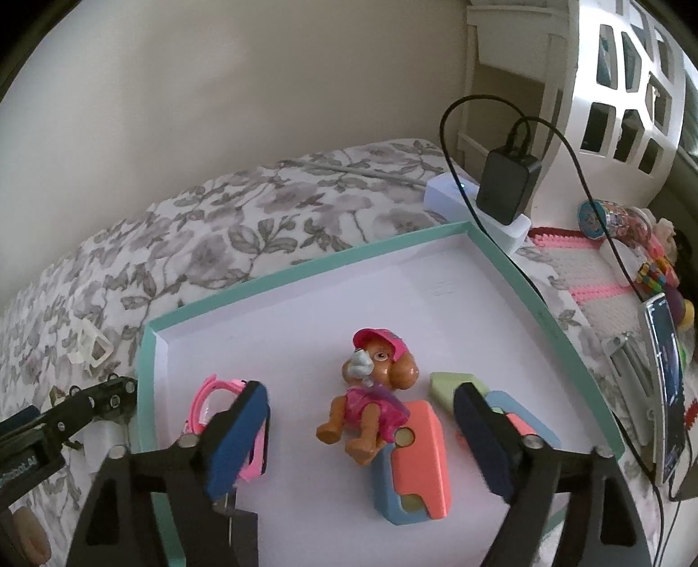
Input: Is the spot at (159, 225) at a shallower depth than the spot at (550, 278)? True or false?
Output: false
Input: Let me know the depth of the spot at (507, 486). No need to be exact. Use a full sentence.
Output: The range from the camera to the spot at (507, 486) is 5 cm.
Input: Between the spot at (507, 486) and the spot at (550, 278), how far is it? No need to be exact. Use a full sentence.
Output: The real-world distance between the spot at (550, 278) and the spot at (507, 486) is approximately 23 cm.
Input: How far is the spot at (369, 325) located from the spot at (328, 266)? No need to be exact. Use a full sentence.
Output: The real-world distance between the spot at (369, 325) and the spot at (328, 266) is approximately 5 cm.
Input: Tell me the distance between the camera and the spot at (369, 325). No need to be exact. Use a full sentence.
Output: In this image, the depth of the spot at (369, 325) is roughly 20 cm.
